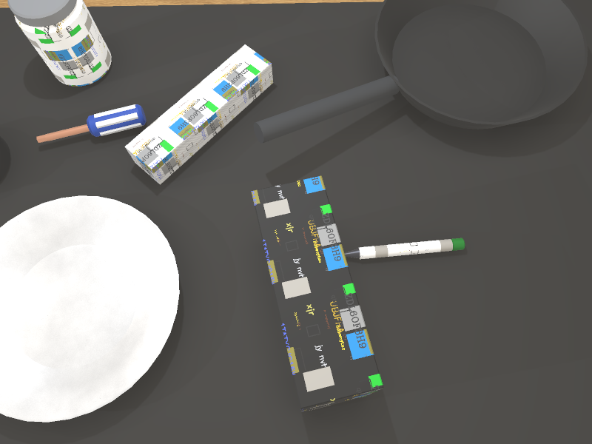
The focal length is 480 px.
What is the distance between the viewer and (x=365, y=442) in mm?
436

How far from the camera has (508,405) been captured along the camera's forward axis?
1.464ft

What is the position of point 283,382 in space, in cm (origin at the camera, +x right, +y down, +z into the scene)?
(-1.2, 15.2, 45.7)

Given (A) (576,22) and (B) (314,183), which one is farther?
(A) (576,22)

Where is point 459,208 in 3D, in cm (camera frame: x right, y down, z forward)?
(17.6, -1.5, 52.3)

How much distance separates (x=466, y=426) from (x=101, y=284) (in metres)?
0.376

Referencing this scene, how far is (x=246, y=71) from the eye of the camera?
0.553 meters

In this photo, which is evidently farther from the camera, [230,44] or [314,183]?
[230,44]

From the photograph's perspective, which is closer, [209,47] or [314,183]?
[314,183]

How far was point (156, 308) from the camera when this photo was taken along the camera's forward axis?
472mm

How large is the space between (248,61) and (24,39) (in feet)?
1.002

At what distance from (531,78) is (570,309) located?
280 millimetres

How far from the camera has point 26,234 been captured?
0.502 meters

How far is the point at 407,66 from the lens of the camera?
1.942ft

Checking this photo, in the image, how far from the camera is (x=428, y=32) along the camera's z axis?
61.2 centimetres

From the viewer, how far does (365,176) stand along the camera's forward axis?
54.0 cm

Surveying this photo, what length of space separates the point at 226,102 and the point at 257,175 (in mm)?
87
